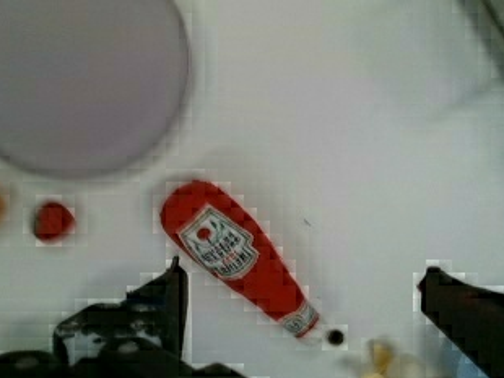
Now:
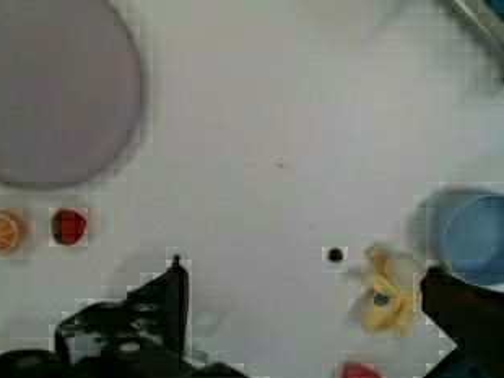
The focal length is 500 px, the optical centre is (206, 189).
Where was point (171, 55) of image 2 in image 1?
out of view
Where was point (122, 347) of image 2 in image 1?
on the gripper
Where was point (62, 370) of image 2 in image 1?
on the gripper
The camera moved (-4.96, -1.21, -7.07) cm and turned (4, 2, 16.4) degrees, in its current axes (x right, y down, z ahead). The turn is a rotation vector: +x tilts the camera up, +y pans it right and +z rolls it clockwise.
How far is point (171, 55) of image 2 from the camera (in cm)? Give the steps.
Match in image 1: out of view, so can't triangulate
Depth ≈ 56.4 cm
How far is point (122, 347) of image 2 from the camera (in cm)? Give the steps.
Match in image 1: it moves with the camera, so can't triangulate
Depth ≈ 10.1 cm
